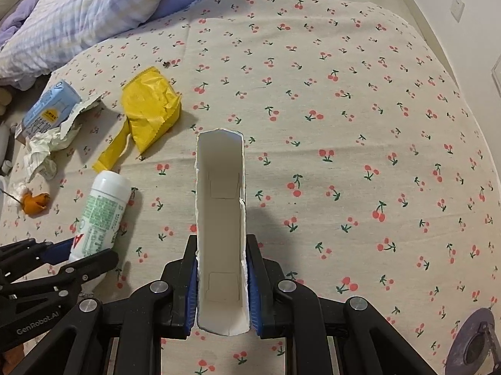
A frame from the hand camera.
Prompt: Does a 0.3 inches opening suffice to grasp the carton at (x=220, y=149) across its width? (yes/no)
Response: No.

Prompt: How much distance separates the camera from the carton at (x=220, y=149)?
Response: ~4.1 inches.

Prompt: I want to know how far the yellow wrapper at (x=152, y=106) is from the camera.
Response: ~9.4 inches.

